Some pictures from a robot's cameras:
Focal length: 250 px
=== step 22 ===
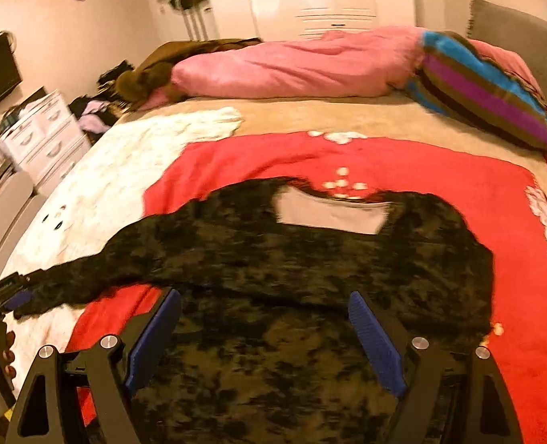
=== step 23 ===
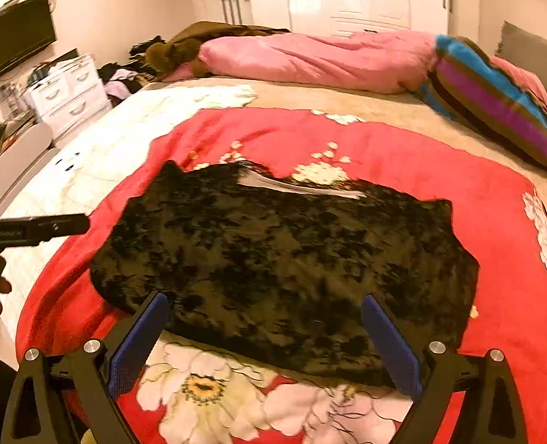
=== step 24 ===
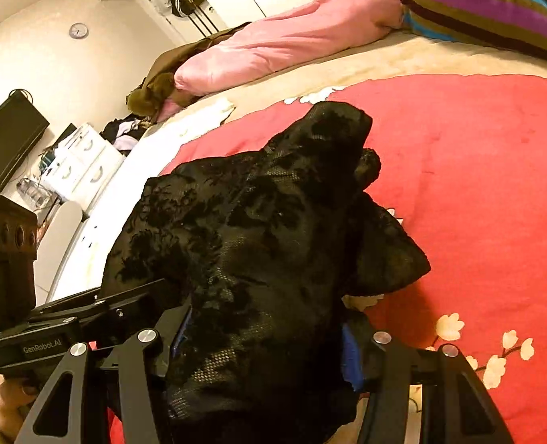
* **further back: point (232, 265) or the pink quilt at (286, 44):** The pink quilt at (286, 44)
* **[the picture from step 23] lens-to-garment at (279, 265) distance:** 228 mm
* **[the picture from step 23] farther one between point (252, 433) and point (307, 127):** Point (307, 127)
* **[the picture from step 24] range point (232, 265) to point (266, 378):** 40 mm
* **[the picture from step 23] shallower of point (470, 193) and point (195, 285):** Point (195, 285)
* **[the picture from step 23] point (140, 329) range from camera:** 81 mm
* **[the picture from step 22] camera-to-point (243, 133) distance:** 582 mm
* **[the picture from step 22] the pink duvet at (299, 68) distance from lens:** 620 mm
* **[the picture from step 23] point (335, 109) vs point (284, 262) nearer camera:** Point (284, 262)
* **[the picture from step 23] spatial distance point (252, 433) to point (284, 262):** 165 mm
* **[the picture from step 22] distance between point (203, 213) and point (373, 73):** 600 mm
